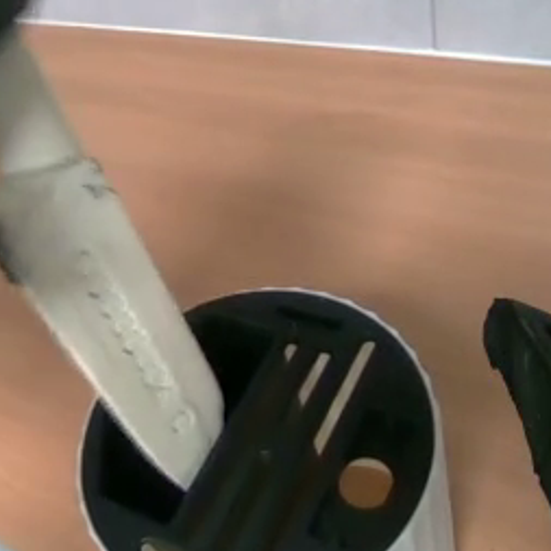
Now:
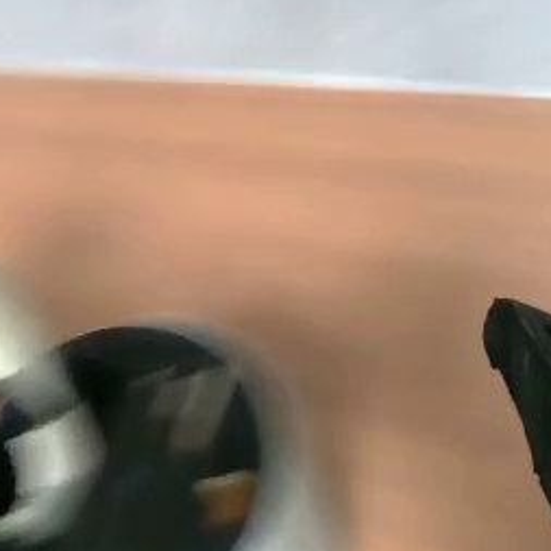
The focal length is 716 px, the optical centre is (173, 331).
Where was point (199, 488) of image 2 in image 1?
[320, 467]
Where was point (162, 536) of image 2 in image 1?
[283, 513]
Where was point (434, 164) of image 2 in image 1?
out of view
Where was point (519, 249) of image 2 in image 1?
out of view
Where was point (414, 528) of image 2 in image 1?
[523, 526]
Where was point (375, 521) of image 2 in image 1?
[480, 515]
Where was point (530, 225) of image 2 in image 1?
out of view
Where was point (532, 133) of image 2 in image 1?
out of view
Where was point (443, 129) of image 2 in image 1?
out of view
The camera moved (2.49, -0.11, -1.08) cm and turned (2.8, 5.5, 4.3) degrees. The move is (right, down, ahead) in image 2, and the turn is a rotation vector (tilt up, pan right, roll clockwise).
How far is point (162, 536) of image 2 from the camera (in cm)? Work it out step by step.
Match in image 1: (283, 513)
Lens distortion: small
Corrected for the turn = (283, 513) rotated by (-2.8, -5.5, -4.3) degrees = (229, 542)
Disparity in x = 229 - 162 = 67 px
Pixels from centre = 229 - 173 = 56 px
Depth = (focal length * move right - pixels from centre * move ahead) / disparity = (716 * 2.49 - 56 * (-1.08)) / 67 = (1782.84 - (-60.48)) / 67 = 1843.32 / 67 = 27.5 cm
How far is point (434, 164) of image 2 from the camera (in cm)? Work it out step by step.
Match in image 1: out of view, so can't triangulate
Estimated depth ≈ 64.4 cm
